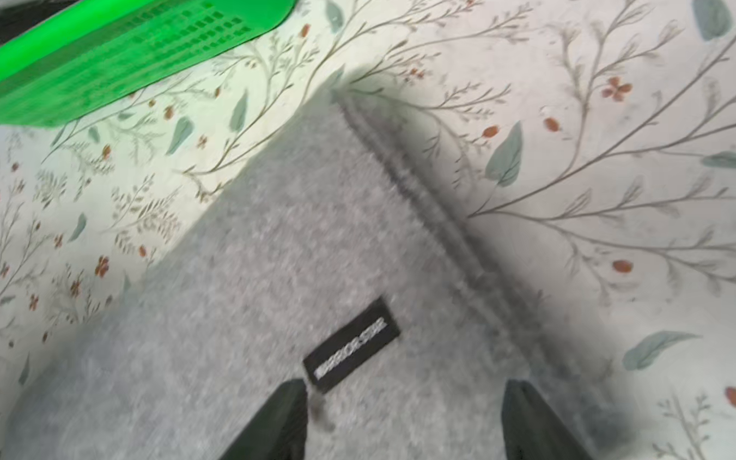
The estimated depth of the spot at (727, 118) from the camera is 14 centimetres.
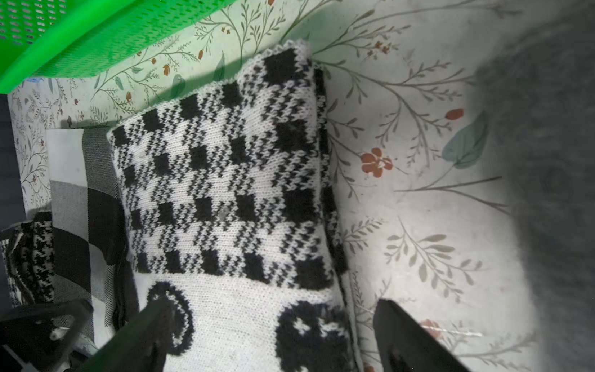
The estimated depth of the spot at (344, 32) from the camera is 17 centimetres.
